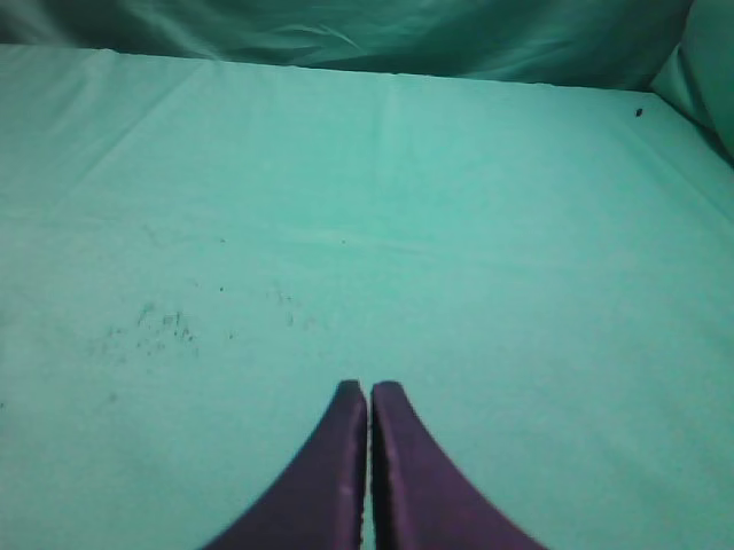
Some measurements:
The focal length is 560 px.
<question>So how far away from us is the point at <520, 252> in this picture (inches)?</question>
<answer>About 15.5 inches.</answer>
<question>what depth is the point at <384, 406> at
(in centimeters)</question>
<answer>Depth: 10.2 centimeters.</answer>
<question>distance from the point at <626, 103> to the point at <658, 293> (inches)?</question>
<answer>Straight line: 12.9 inches.</answer>
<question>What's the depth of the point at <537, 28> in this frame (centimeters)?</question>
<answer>About 63.8 centimeters from the camera.</answer>
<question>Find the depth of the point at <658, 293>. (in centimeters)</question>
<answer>That's 36.2 centimeters.</answer>
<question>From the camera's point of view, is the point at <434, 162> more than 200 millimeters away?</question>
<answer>Yep.</answer>
